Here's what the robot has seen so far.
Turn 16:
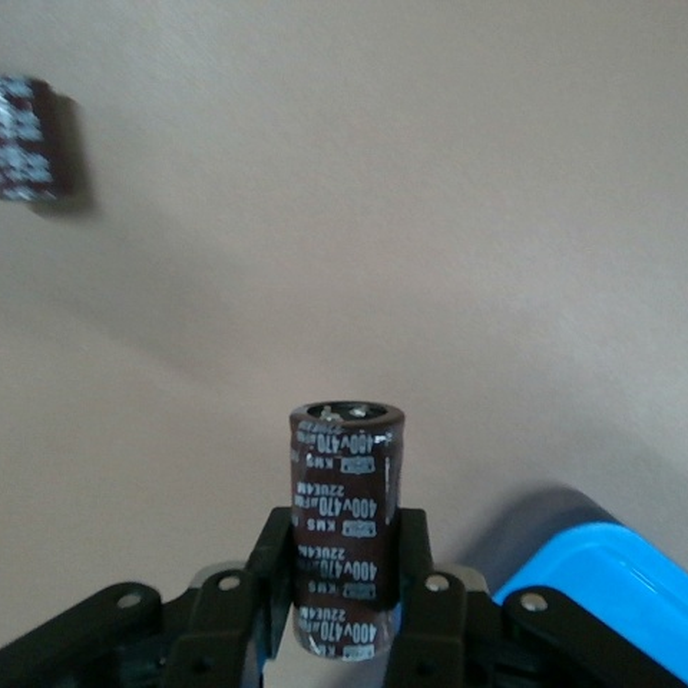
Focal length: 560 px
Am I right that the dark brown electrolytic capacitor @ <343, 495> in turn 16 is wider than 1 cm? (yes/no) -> yes
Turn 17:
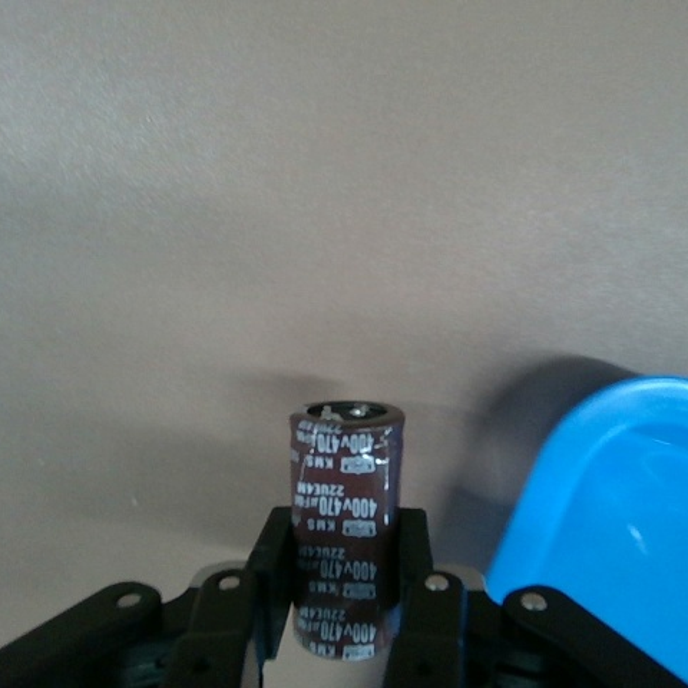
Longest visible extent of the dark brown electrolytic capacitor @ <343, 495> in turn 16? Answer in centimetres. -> 6.4 cm
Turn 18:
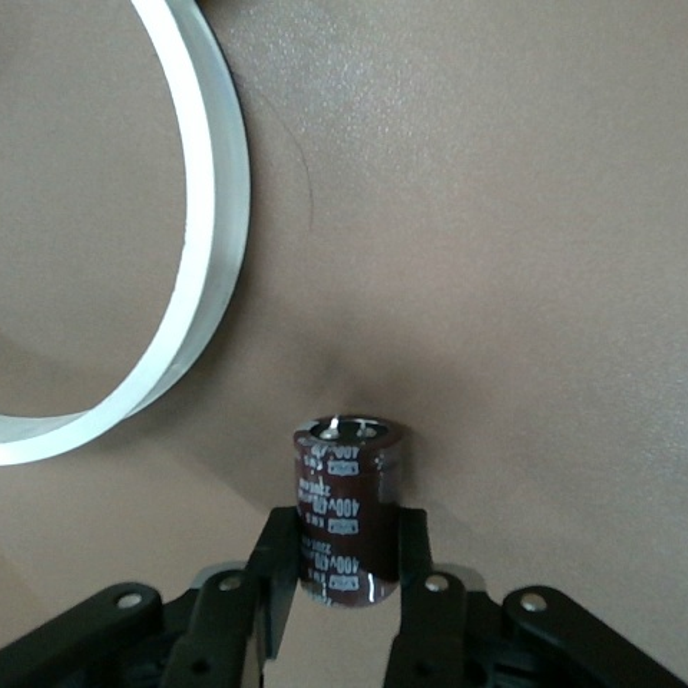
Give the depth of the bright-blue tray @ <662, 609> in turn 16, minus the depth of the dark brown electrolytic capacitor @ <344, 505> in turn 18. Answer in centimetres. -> 20.8 cm
